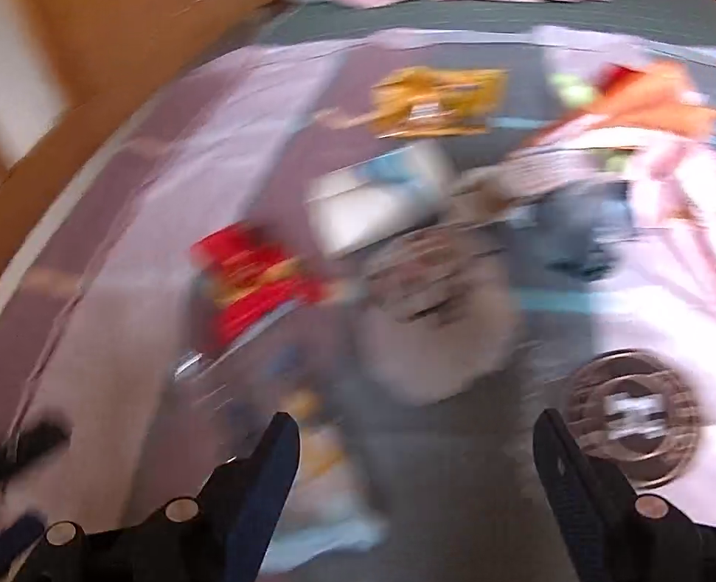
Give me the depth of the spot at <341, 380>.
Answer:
Depth: 25.6 centimeters.
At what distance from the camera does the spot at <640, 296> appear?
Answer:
It's about 23.9 centimeters away.
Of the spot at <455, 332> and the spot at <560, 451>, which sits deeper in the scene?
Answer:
the spot at <455, 332>
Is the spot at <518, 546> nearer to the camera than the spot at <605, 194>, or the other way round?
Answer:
Closer: the spot at <518, 546>
